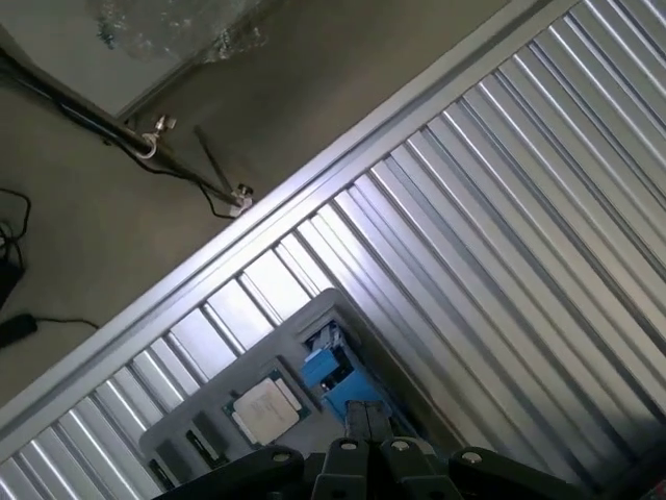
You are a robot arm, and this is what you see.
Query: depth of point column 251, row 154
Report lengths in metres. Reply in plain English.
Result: The distance between the lens and point column 251, row 154 is 1.198 m.
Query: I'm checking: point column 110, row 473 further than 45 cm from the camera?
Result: no
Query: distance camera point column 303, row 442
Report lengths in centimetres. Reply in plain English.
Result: In this image, the depth of point column 303, row 442 is roughly 32.6 cm.
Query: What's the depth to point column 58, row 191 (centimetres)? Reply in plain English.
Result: Point column 58, row 191 has a depth from the camera of 120.7 cm.
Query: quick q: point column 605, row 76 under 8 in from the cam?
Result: no
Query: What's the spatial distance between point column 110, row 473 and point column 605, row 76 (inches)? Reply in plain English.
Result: The distance from point column 110, row 473 to point column 605, row 76 is 21.1 in.
